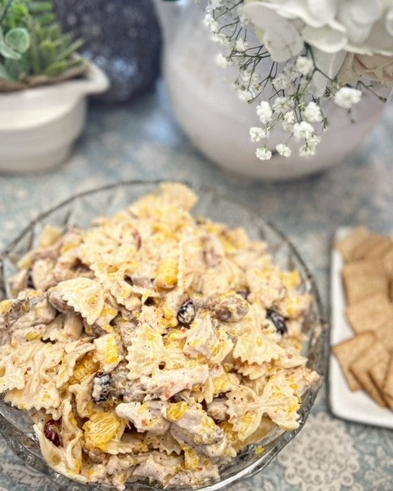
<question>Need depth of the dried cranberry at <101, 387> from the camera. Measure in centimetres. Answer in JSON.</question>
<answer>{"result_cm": 48.3}</answer>
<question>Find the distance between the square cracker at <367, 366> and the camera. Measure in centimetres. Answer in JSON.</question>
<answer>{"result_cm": 57.8}</answer>
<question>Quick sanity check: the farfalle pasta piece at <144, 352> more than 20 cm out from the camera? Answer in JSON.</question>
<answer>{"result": true}</answer>
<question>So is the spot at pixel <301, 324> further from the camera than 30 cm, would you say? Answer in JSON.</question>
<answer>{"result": true}</answer>
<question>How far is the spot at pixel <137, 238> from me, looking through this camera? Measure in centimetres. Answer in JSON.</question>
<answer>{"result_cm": 56.2}</answer>
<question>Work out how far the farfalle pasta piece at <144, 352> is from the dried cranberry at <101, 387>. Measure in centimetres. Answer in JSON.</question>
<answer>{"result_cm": 3.1}</answer>
